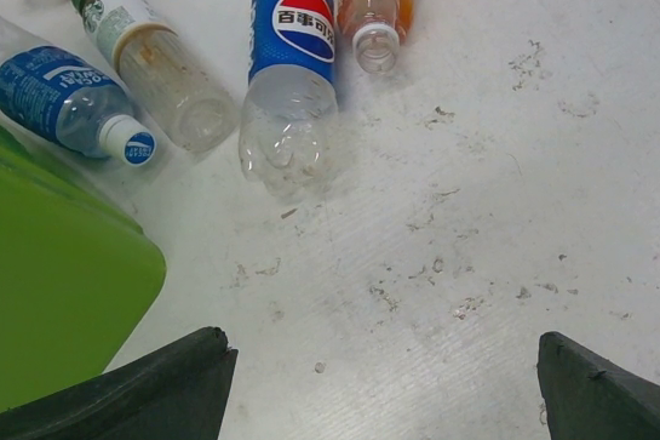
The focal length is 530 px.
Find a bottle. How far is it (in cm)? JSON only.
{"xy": [61, 98], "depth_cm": 35.2}
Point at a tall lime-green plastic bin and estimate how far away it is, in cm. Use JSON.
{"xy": [26, 270], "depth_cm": 27.0}
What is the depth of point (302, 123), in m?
0.318
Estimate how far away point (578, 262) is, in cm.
31.7
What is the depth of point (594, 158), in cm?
33.1
